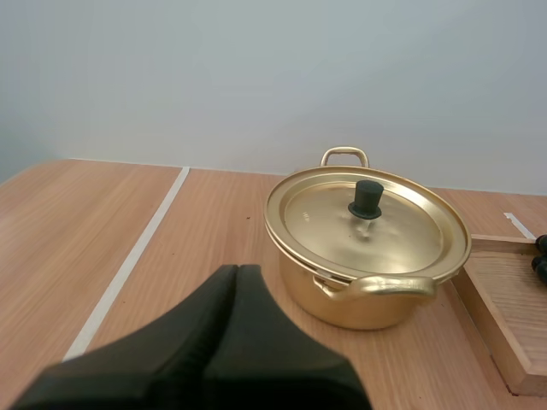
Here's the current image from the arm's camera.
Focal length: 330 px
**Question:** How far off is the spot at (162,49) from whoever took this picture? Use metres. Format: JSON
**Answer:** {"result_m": 0.411}

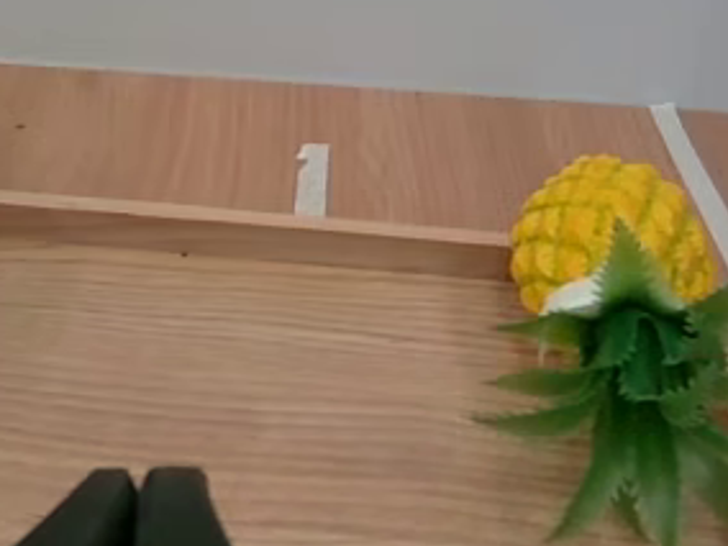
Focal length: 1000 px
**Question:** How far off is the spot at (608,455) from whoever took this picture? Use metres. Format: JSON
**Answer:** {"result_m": 0.256}

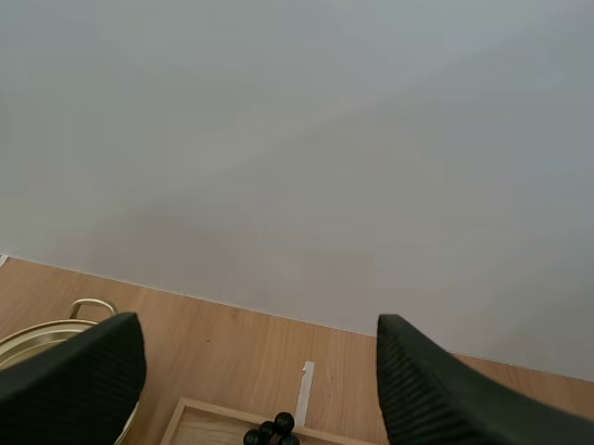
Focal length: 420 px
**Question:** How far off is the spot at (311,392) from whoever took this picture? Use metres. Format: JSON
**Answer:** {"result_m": 0.493}

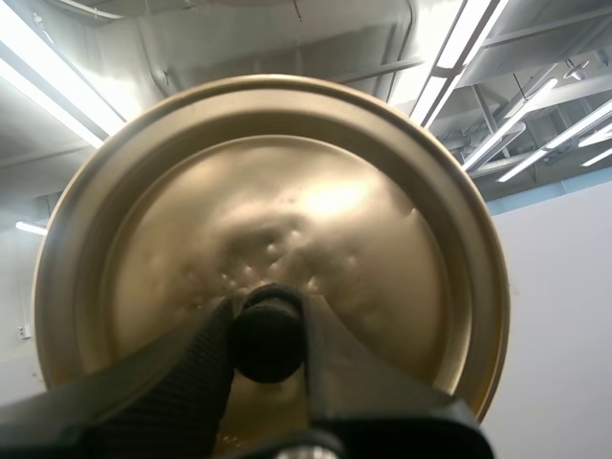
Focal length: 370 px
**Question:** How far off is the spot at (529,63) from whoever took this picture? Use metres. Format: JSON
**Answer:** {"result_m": 2.470}

